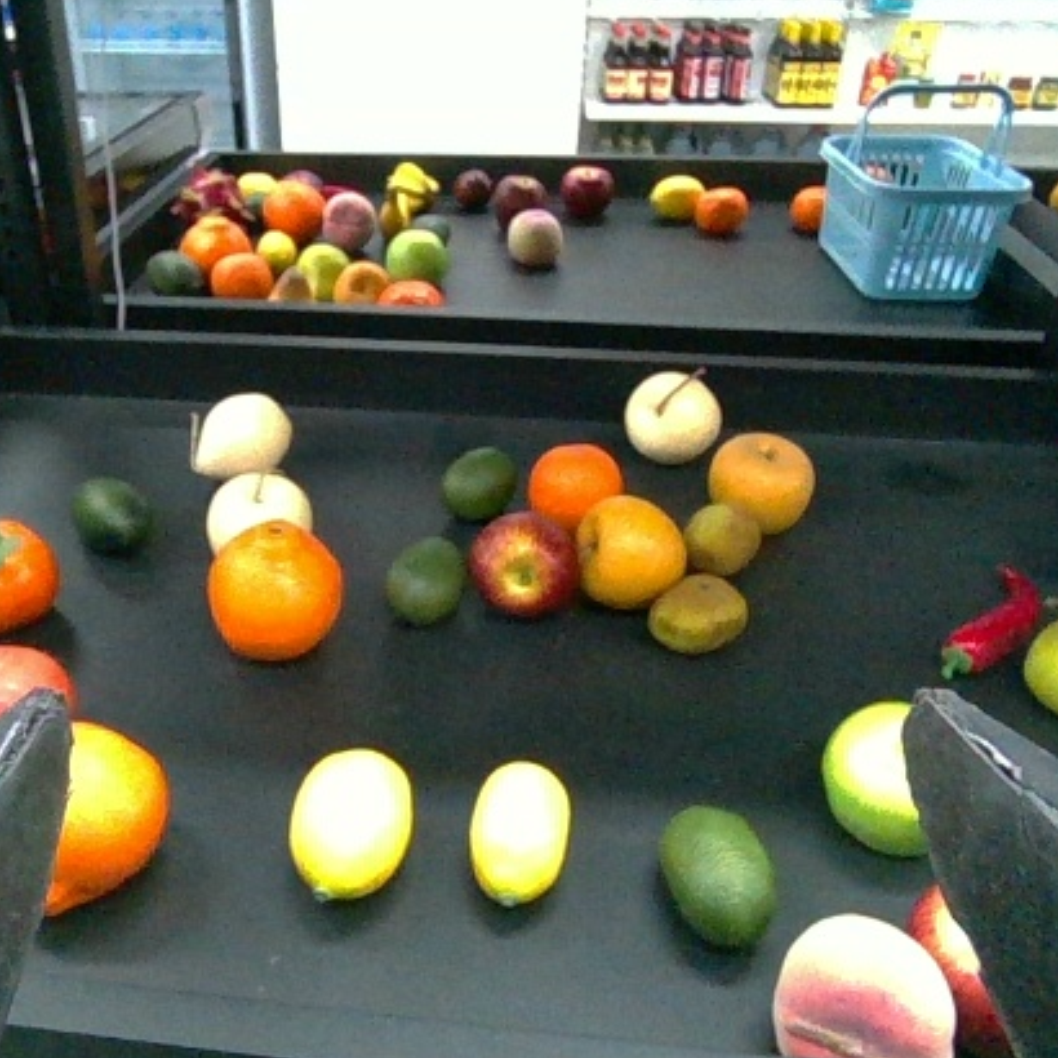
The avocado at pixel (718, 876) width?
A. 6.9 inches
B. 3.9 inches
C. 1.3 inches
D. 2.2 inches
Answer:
D
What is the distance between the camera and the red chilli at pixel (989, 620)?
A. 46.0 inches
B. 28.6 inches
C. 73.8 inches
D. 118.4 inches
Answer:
B
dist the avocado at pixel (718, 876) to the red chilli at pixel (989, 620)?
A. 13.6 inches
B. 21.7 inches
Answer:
A
